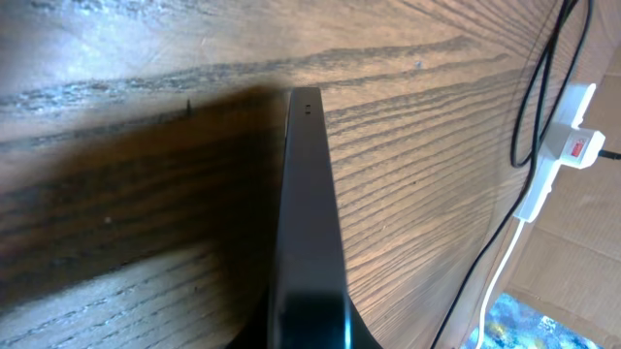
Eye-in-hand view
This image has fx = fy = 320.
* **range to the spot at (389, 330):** 25.8 cm
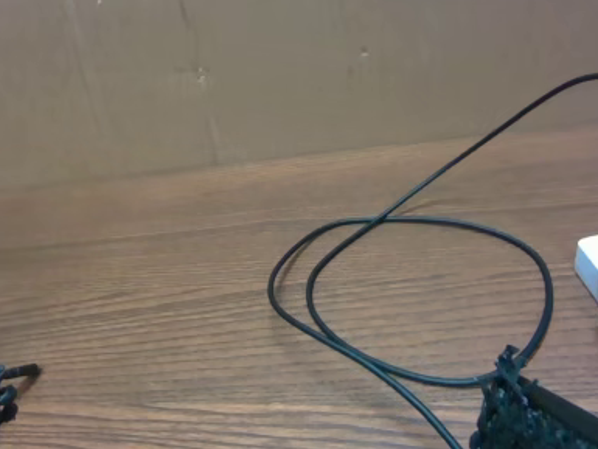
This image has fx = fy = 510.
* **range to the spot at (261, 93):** 59.9 cm
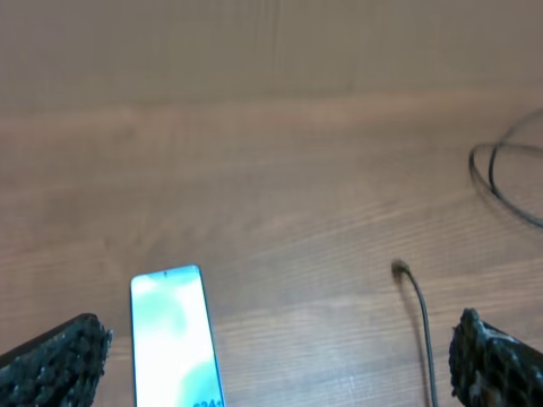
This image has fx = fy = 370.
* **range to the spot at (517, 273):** 44.2 cm
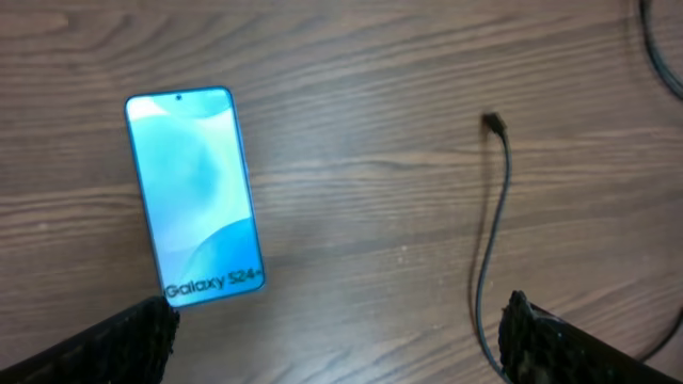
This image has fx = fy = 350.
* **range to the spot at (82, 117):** 25.0 cm
